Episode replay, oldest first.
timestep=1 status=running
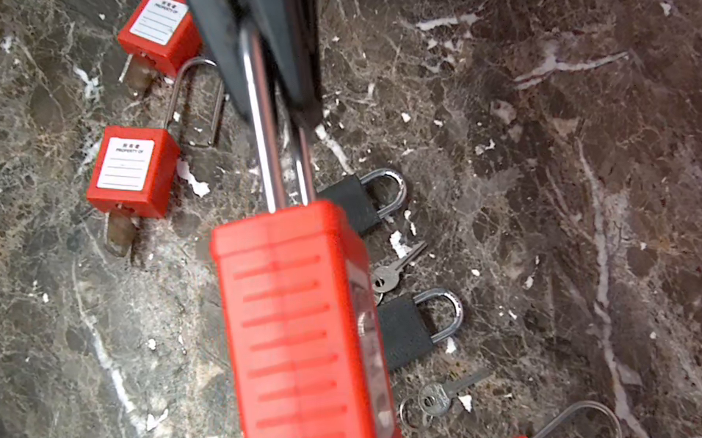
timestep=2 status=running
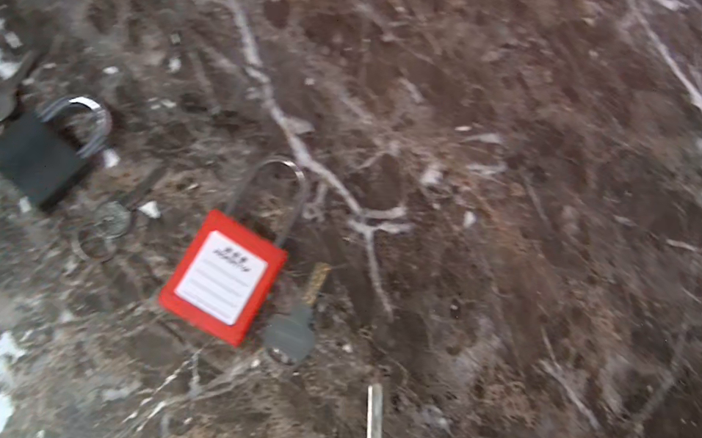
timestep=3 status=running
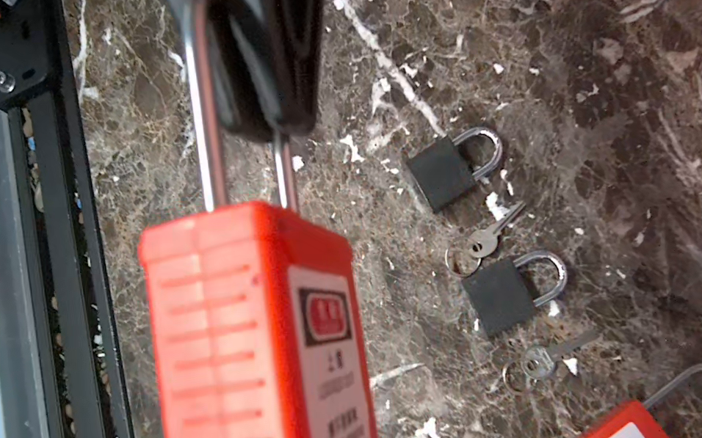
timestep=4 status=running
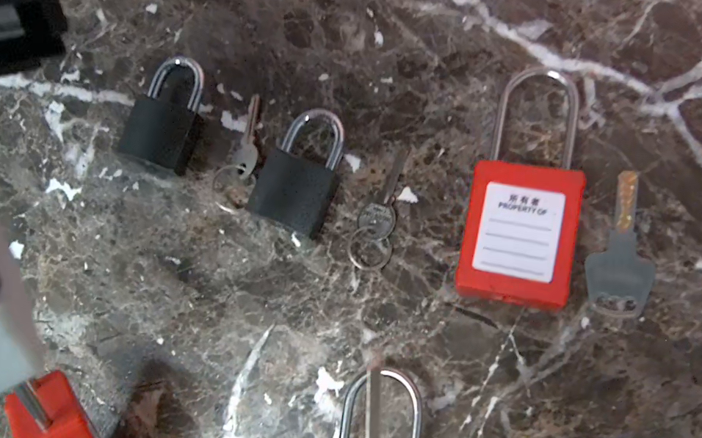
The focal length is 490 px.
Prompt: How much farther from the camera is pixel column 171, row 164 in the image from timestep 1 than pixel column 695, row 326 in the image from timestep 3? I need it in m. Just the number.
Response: 0.074

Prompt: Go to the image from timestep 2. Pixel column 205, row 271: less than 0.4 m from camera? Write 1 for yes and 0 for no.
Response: 1

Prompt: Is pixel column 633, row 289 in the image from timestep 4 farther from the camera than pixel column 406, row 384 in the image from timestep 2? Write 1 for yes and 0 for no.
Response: 0

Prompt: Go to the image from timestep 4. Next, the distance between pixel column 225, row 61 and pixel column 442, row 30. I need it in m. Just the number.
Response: 0.102

